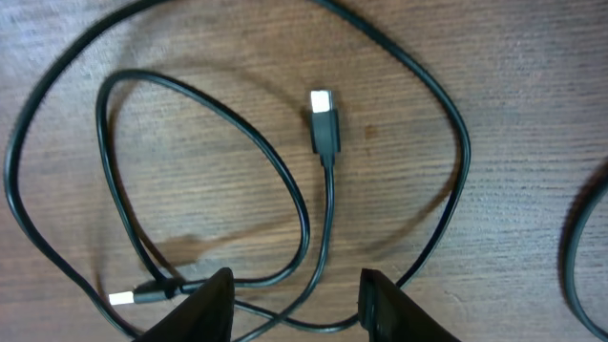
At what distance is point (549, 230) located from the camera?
0.136m

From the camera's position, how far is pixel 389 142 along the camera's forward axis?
0.120 metres

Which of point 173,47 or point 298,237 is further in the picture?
point 298,237

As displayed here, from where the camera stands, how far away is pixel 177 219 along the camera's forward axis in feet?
0.445

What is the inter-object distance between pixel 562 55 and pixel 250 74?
108 mm

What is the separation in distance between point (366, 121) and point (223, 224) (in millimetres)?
75

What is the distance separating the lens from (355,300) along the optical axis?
155 millimetres

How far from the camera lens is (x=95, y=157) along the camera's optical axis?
0.124 meters

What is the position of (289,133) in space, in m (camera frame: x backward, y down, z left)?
(-0.119, -0.014, 0.006)

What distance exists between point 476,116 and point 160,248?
14.5 centimetres

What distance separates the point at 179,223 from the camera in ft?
0.448

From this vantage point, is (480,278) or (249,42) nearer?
(249,42)

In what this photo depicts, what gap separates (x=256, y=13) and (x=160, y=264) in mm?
119

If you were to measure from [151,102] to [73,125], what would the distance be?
34 millimetres

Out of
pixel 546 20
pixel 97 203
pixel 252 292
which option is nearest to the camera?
pixel 546 20

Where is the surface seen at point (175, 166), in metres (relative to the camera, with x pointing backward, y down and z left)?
(-0.125, -0.002, 0.052)

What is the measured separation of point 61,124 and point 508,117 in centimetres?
17.0

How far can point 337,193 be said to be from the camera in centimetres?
12.9

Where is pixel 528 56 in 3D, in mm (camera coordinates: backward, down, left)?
(-106, -39, -77)

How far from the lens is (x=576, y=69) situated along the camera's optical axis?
107 mm

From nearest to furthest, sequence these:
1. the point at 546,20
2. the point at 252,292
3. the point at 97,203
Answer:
the point at 546,20
the point at 97,203
the point at 252,292

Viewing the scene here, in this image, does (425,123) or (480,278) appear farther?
(480,278)

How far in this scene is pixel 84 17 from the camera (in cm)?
10.2
